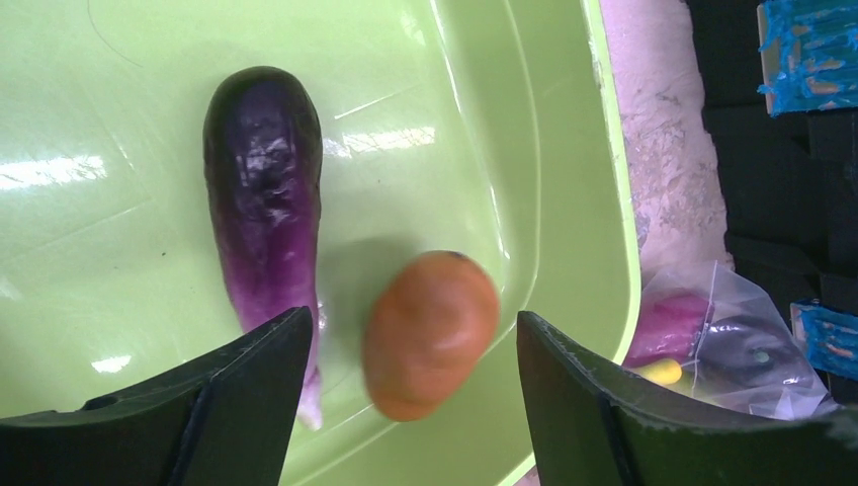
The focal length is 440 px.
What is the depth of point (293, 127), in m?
0.160
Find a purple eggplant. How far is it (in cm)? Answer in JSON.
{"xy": [265, 192], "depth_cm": 16.0}
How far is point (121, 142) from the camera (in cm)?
17.4
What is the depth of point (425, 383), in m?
0.202
